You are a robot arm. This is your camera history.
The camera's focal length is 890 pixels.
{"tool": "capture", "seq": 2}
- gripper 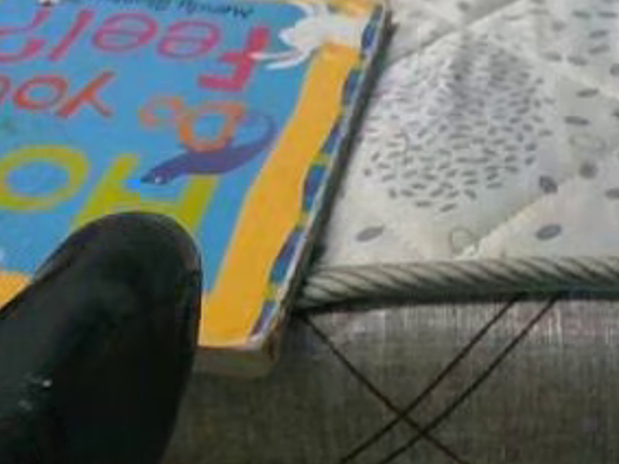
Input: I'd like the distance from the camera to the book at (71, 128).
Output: Maybe 0.297 m.
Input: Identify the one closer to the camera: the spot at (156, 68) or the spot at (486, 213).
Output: It's the spot at (486, 213).
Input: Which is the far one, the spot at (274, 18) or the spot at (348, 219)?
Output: The spot at (274, 18), it's more distant.
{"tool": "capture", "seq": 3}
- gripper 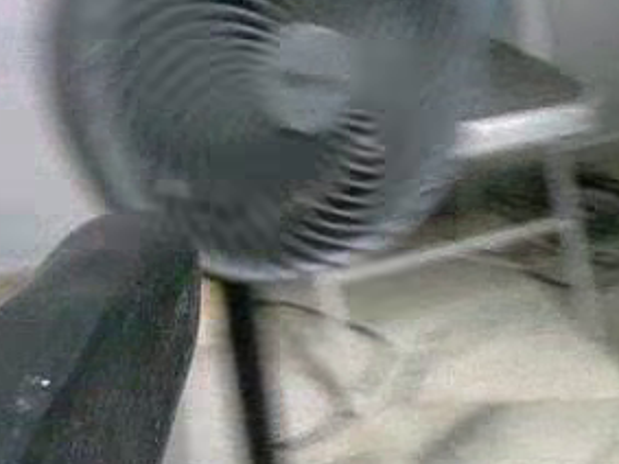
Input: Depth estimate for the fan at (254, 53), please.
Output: About 0.516 m from the camera.
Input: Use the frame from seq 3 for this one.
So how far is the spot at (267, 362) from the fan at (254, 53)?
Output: My estimate is 0.315 m.
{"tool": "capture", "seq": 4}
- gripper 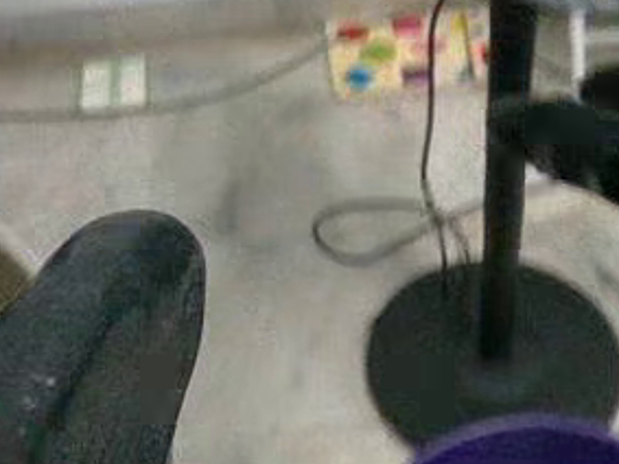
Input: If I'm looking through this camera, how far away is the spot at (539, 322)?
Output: Its depth is about 0.973 m.
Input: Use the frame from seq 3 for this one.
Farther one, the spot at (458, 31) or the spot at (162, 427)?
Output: The spot at (458, 31) is more distant.
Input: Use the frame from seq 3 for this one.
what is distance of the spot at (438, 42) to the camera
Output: 0.564 m, roughly.
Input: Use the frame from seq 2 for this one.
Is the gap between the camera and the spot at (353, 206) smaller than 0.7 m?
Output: Yes.
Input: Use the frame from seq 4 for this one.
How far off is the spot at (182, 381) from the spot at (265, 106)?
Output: ~1.193 m
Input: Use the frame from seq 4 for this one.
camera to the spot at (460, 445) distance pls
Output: About 0.612 m from the camera.
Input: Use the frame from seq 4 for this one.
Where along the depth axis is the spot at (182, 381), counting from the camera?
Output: That's 0.101 m.
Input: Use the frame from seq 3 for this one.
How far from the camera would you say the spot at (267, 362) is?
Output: I'd say 0.750 m.
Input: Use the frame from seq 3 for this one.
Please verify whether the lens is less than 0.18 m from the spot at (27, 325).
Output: Yes.
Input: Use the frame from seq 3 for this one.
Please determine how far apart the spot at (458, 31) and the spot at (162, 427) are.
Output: Close to 0.505 m.
